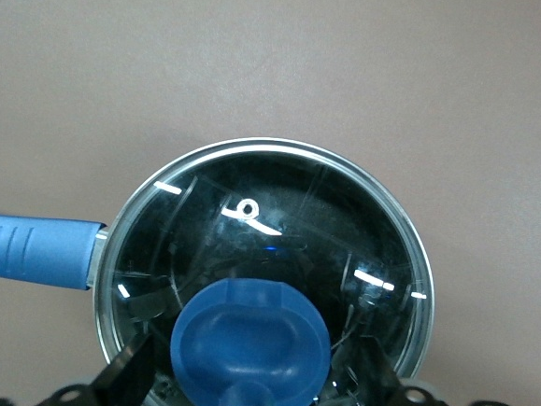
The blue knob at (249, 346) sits 0.14 m from the camera.
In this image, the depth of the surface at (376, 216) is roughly 0.18 m.
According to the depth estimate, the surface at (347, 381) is 0.17 m from the camera.
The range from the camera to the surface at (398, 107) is 0.26 m.
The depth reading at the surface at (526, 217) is 0.26 m.
